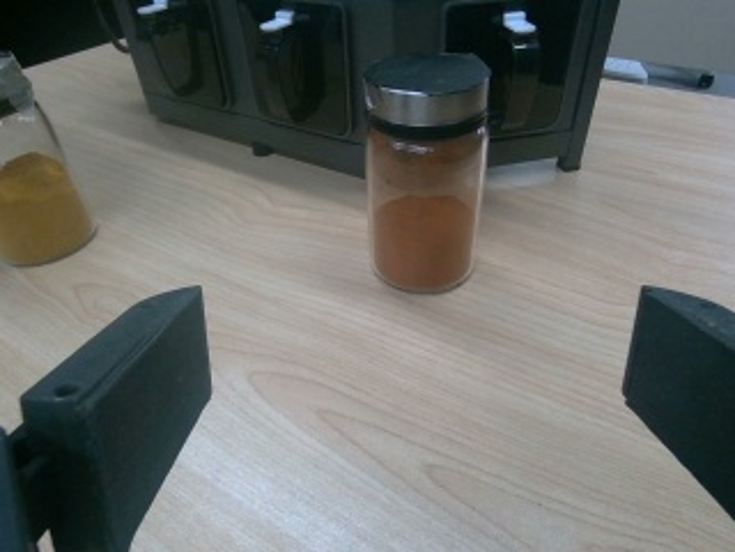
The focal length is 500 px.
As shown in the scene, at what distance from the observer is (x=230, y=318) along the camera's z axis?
0.863 feet

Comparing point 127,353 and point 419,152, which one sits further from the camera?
point 419,152

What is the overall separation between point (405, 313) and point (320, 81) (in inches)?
6.63

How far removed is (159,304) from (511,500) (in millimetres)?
153

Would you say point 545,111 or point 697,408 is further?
point 545,111

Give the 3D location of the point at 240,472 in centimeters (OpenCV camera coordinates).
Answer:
(-5.0, 7.7, 19.7)

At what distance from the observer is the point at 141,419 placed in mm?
71

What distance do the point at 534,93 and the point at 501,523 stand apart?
25.9cm

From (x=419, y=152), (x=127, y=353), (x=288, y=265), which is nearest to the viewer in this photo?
(x=127, y=353)

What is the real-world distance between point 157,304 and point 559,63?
308 mm

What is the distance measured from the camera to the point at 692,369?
8.1cm

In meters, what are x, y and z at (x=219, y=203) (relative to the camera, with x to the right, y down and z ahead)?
(-0.104, -0.051, 0.353)

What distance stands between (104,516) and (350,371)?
0.17 meters

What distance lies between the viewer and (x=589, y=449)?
0.652 feet

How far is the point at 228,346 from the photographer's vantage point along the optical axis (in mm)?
249

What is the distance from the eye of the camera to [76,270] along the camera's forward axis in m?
0.29

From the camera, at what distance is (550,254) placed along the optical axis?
29.6 centimetres

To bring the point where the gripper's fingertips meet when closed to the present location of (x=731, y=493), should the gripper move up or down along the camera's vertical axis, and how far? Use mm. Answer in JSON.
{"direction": "down", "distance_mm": 27}

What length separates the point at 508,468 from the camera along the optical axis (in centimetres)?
19.3

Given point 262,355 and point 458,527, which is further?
point 262,355

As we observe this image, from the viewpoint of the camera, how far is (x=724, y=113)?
438 mm

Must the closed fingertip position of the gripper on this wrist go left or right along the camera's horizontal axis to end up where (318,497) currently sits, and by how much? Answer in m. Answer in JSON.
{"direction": "left", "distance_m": 0.029}

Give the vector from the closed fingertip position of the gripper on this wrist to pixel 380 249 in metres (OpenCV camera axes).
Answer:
(-0.003, -0.021, 0.158)

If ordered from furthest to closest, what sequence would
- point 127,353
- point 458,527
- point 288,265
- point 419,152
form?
point 288,265 → point 419,152 → point 458,527 → point 127,353

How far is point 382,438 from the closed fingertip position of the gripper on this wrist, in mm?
110

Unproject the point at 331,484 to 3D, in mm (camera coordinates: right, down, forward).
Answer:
(-14, 80, 192)

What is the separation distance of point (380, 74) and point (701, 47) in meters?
1.53
